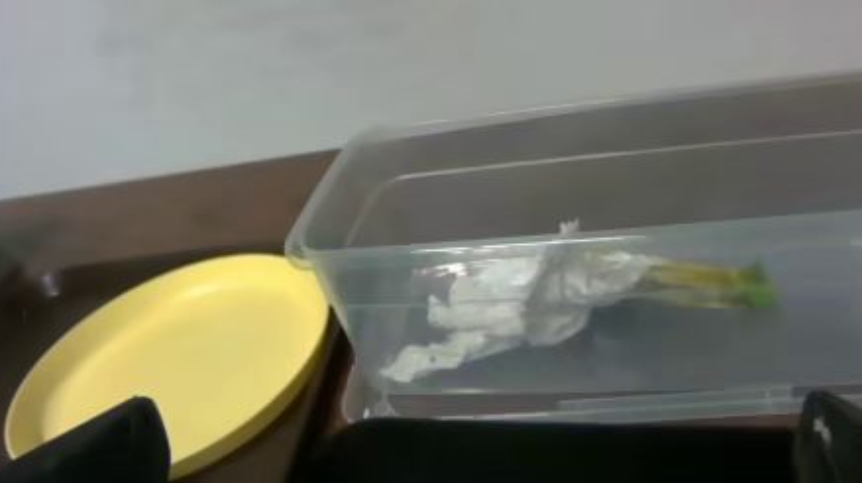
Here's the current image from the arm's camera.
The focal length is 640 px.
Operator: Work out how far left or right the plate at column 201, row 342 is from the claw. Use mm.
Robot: From here, 171 millimetres to the left.
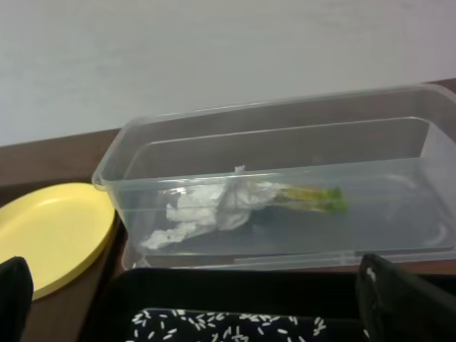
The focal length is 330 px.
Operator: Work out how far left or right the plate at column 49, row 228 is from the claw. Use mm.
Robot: From here, 171 millimetres to the left.
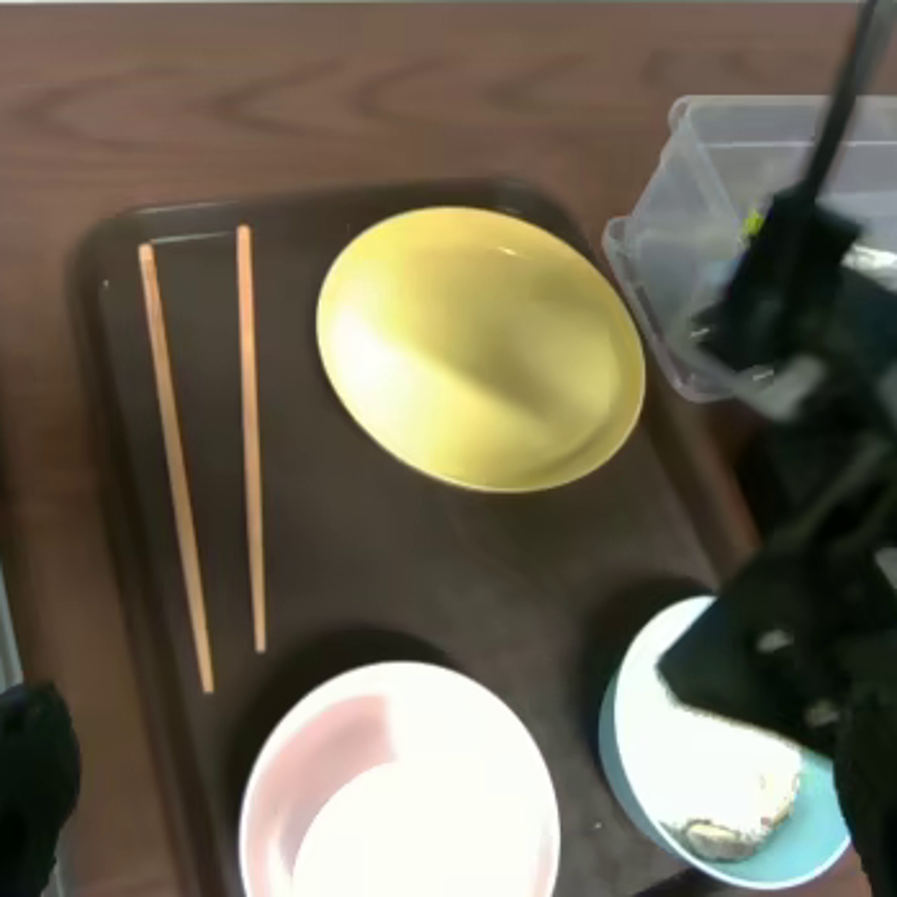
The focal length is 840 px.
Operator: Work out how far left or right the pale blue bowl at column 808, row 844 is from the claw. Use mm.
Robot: From here, 155 millimetres to the right.
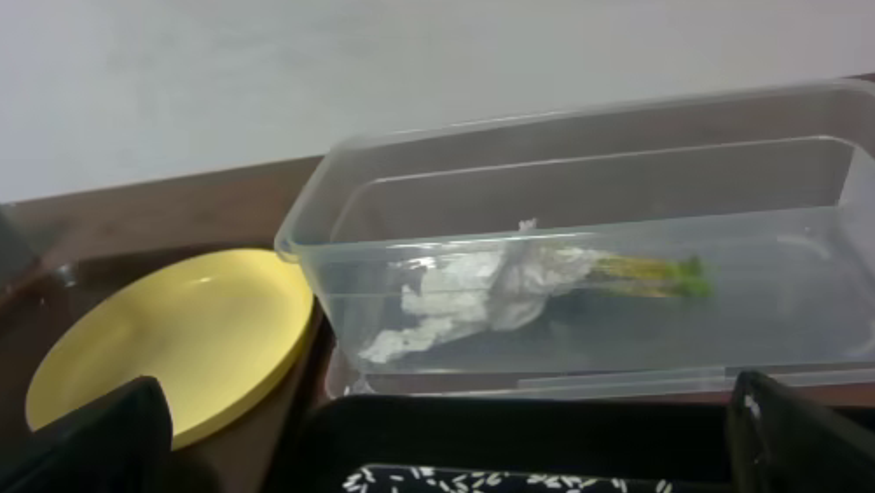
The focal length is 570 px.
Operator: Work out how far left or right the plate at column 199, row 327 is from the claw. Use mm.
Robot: From here, 171 millimetres to the left.
